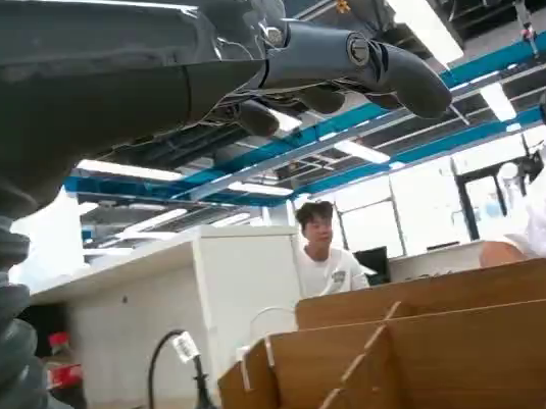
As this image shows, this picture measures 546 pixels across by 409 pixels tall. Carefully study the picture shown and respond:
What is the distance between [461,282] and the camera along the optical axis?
0.767 ft

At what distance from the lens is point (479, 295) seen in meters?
0.225

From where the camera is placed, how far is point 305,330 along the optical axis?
0.292m

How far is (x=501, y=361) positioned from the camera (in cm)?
19.7

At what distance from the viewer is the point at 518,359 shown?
191mm

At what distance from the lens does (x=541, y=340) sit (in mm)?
184
